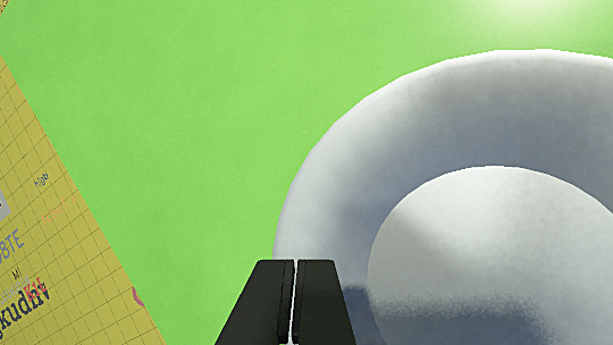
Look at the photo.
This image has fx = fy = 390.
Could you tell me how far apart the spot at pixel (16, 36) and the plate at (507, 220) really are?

0.273 metres

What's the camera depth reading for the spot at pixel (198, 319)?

0.200 metres

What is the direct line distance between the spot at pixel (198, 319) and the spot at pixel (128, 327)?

0.051 metres

